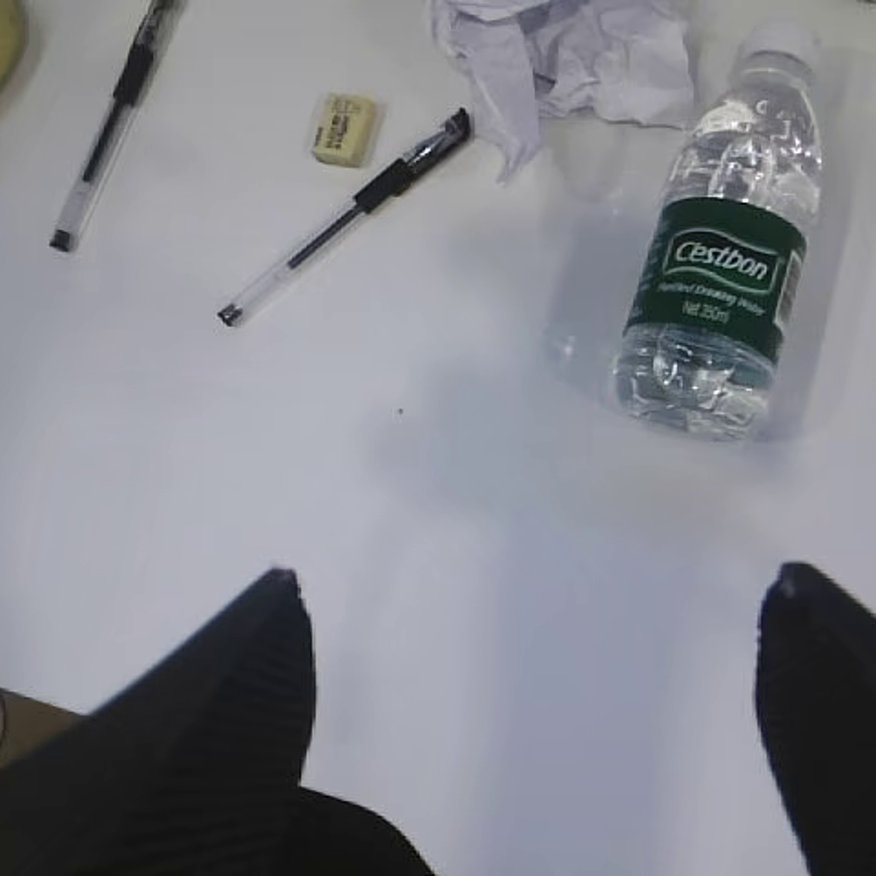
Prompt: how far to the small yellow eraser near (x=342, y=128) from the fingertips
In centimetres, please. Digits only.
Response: 35.4

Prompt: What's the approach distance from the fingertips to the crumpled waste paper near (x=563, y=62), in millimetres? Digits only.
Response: 350

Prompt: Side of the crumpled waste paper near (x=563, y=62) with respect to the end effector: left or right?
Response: right

